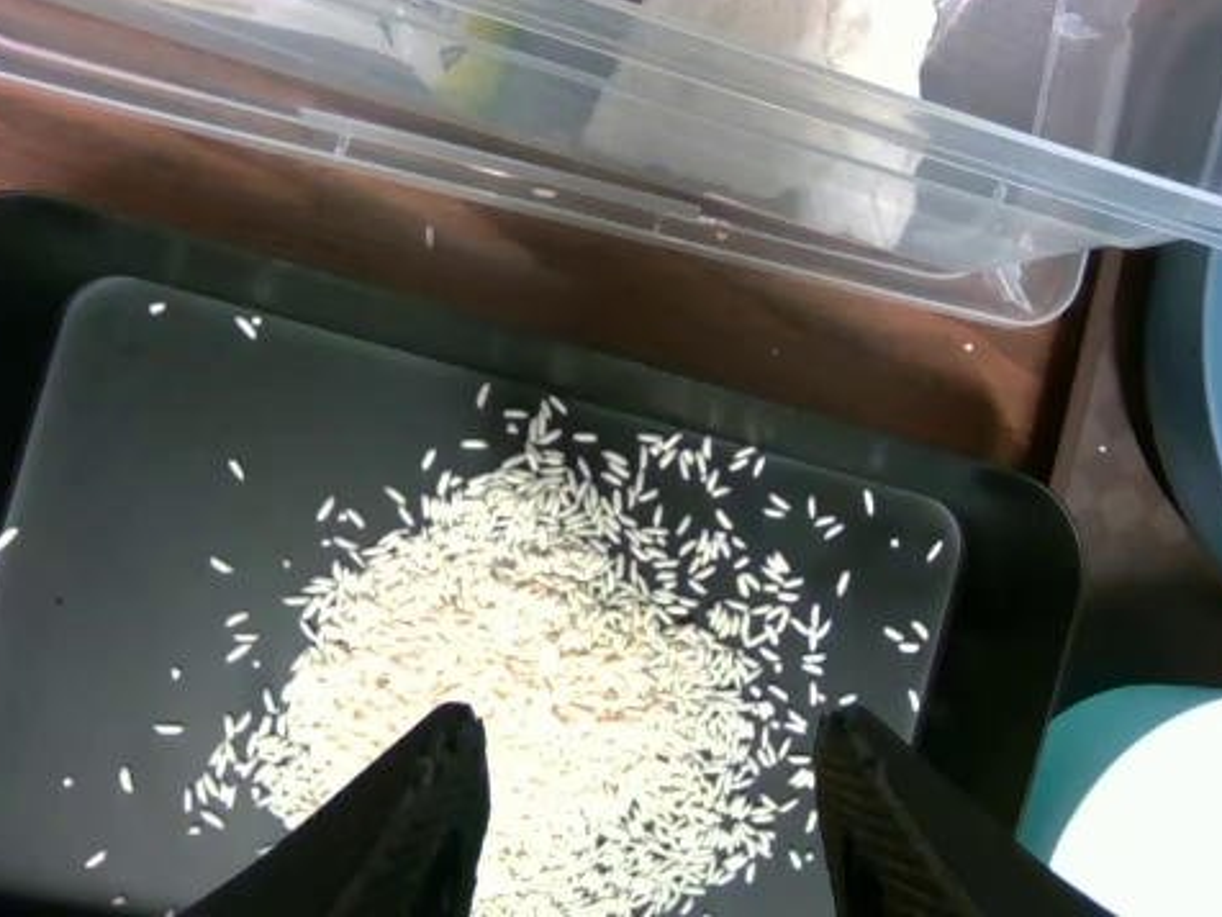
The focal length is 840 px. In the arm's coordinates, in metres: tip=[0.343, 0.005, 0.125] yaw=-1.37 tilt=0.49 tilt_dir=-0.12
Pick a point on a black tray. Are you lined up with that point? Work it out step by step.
Black tray: pixel (1, 263)
Going straight down, the gripper lands at: (564, 585)
Offset right in the image ≈ -0.126 m
Offset up in the image ≈ 0.076 m
Image right, in the arm's axes = (cos(yaw), sin(yaw)) = (cos(-1.37), sin(-1.37)) = (0.199, -0.980)
Image up, in the arm's axes = (-sin(yaw), cos(yaw)) = (0.980, 0.199)
Move = offset right · image right + offset up · image up = -0.126 · (0.199, -0.980) + 0.076 · (0.980, 0.199) = (0.049, 0.139) m
New position = tip + move = (0.343, 0.005) + (0.049, 0.139) = (0.392, 0.144) m
Length of the move = √(0.049² + 0.139²) = 0.147 m
Lined up (within 0.02 m)? 0.147 ≥ 0.02, so no
